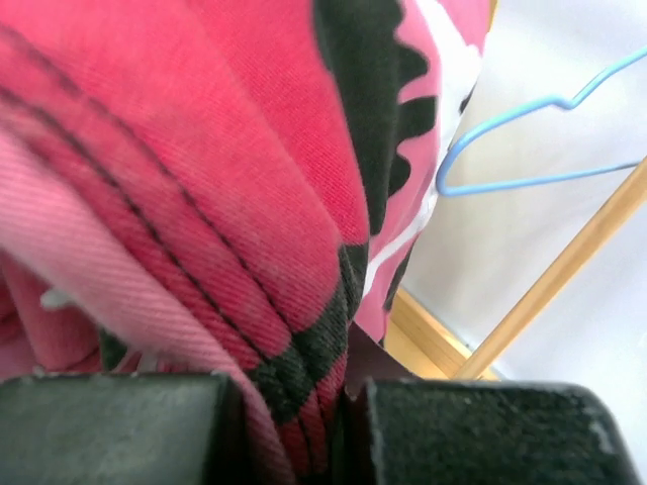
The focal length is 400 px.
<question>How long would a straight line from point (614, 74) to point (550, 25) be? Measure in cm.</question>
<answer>approx. 9.3 cm</answer>
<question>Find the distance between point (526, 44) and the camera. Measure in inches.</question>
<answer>approx. 19.0 in</answer>
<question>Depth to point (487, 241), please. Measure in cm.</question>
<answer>approx. 57.8 cm</answer>
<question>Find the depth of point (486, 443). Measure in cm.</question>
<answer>approx. 3.1 cm</answer>
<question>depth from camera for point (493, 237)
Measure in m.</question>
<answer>approx. 0.570 m</answer>
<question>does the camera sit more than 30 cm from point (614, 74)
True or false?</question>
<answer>true</answer>
